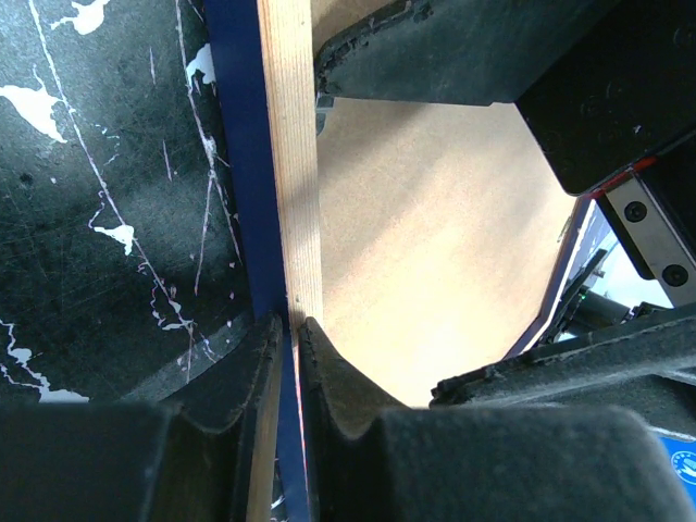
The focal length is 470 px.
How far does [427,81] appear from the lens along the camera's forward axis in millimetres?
132

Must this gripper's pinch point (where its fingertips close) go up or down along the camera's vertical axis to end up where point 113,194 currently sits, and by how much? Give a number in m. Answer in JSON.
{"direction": "up", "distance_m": 0.034}

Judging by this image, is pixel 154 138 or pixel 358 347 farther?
pixel 358 347

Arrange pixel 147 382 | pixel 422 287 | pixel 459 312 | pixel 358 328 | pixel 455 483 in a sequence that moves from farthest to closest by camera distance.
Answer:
pixel 459 312 > pixel 422 287 > pixel 358 328 > pixel 147 382 > pixel 455 483

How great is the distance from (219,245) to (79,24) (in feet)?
0.214

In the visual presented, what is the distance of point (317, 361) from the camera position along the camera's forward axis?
3.94 inches

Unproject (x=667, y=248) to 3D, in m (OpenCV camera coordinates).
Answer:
(0.086, -0.003, 0.136)

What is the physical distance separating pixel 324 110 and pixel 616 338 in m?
0.088

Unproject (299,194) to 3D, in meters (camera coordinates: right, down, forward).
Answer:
(-0.013, -0.017, 0.121)

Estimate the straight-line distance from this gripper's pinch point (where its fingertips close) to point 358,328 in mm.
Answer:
64

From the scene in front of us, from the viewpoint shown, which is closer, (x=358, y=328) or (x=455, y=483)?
(x=455, y=483)

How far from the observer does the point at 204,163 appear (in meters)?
0.117

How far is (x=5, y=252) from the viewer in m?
0.088

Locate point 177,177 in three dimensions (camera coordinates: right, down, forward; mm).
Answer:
(-42, -21, 112)

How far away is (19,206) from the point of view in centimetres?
8.6

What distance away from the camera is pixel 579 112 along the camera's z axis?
144mm

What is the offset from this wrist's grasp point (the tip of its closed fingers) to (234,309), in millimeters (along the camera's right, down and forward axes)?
(-17, -4, 1)

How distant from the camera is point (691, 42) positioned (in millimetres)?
123

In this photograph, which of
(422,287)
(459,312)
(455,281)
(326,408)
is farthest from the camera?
(459,312)

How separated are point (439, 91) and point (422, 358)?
184 millimetres

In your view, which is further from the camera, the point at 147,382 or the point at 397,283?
the point at 397,283

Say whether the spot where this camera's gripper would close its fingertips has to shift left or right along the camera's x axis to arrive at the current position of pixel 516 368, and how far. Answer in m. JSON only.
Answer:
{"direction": "right", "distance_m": 0.049}

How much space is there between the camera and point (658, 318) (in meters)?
0.082

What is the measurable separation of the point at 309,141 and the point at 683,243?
0.103 m

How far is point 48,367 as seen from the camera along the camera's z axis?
105 millimetres

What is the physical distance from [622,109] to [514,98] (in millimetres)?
32
